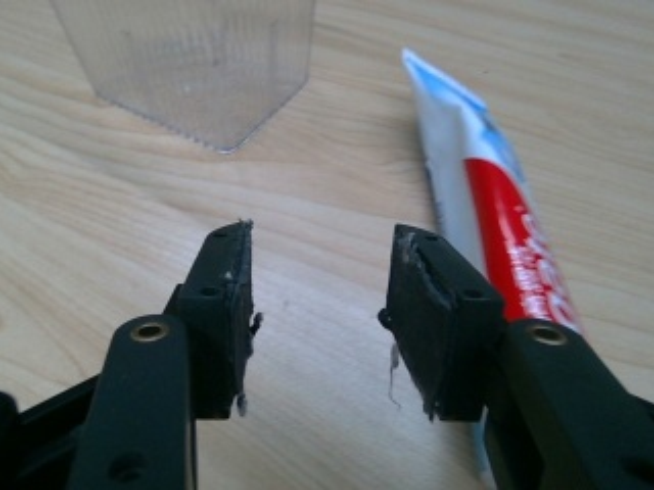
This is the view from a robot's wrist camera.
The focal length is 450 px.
Compute the depth of the spot at (x=164, y=66) in camera coordinates.
a) 7.4 inches
b) 15.0 inches
-> a
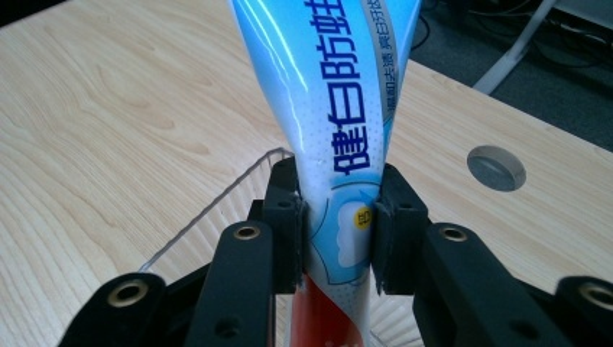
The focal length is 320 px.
Compute the depth of the tube at (x=340, y=130) in camera coordinates.
a) 1.5 inches
b) 3.3 inches
-> b
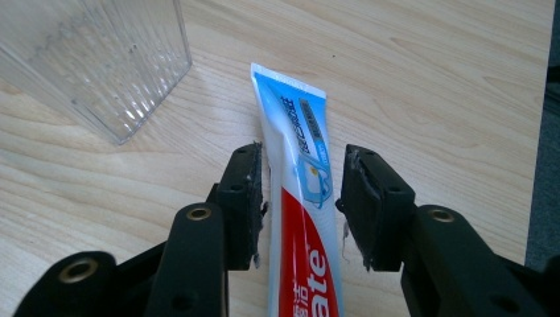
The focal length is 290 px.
Compute the depth of the tube at (x=300, y=198) in camera coordinates.
a) 2.6 inches
b) 5.2 inches
-> b
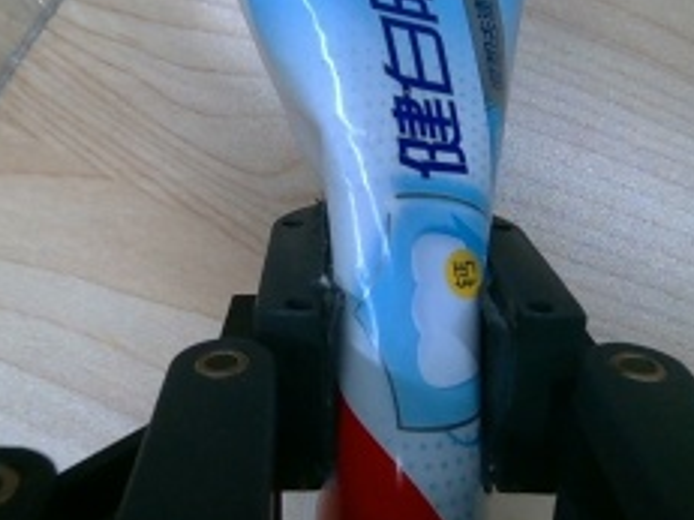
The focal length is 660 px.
Compute the depth of the spot at (x=262, y=244) in camera coordinates.
a) 2.7 inches
b) 1.3 inches
c) 5.4 inches
-> c
